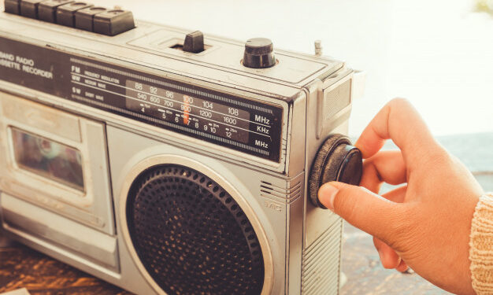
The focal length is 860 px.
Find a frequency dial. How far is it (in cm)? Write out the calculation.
Position in the image: (335, 165)
Endpoints: (310, 198), (350, 142)
Apparent span = √((350 − 310)² + (198 − 142)²) = 69 px
Physical span ≈ 3.8 cm
Depth = focal length × physical span / apparent span = 860 × 3.8 / 69 = 47.4 cm
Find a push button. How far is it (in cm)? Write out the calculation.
Position in the image: (113, 22)
Endpoints: (94, 24), (133, 20)
Apparent span = √((133 − 94)² + (24 − 20)²) = 39 px
Physical span ≈ 2.4 cm
Depth = focal length × physical span / apparent span = 860 × 2.4 / 39 = 52.9 cm
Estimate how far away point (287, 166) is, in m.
0.45
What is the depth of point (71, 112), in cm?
52.4
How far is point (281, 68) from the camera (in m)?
0.47
